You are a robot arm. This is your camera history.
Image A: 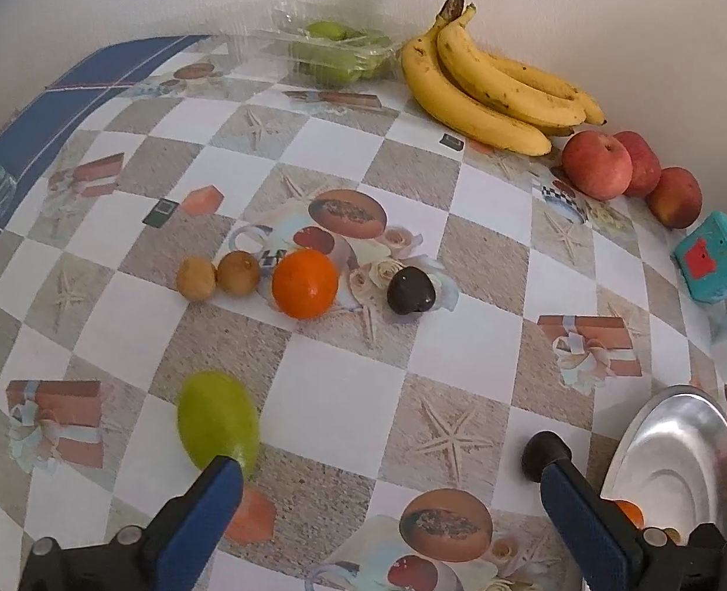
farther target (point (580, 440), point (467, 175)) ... point (467, 175)
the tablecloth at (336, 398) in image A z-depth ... 18.3 cm
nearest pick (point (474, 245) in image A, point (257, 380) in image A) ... point (257, 380) in image A
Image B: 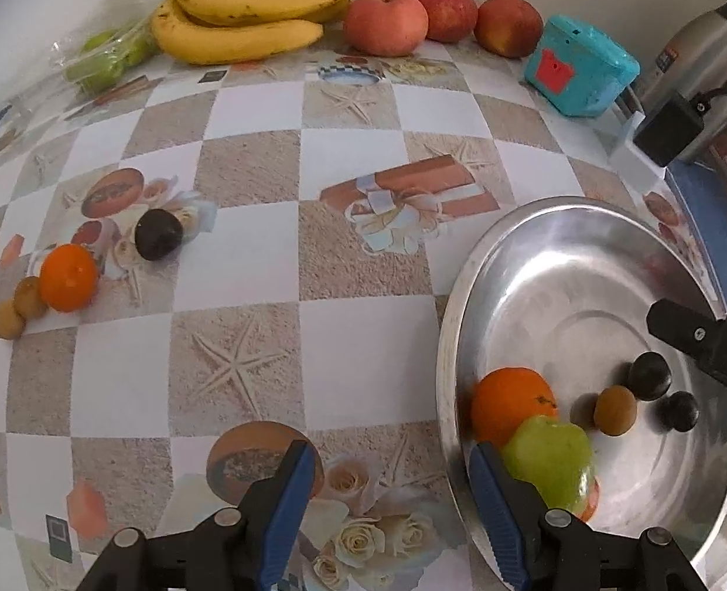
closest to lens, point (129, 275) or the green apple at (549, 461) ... the green apple at (549, 461)
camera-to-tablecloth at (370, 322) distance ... 17.2 cm
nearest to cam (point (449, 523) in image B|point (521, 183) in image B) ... point (449, 523) in image B
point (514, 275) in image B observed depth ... 18.1 cm
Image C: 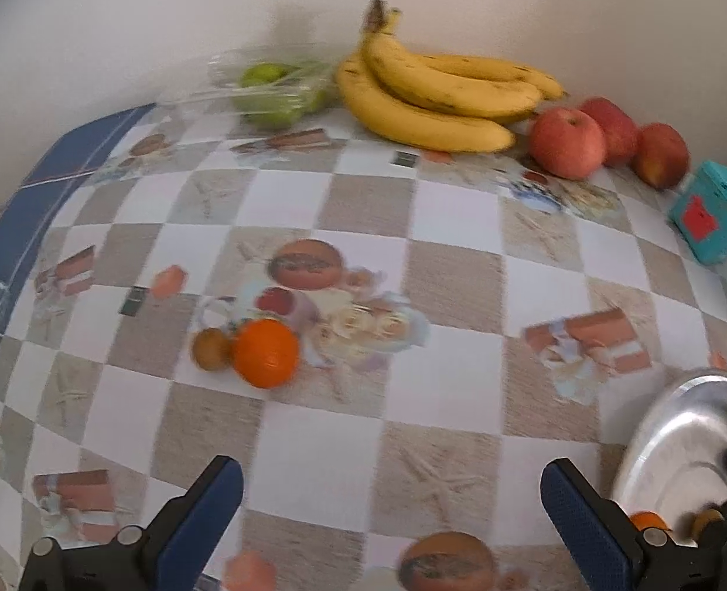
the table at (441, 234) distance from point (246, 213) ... 14.8 cm
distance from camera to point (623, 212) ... 27.1 cm
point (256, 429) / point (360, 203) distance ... 17.4 cm
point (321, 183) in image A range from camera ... 25.4 cm
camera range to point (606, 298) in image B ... 19.2 cm
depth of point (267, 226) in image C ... 25.9 cm
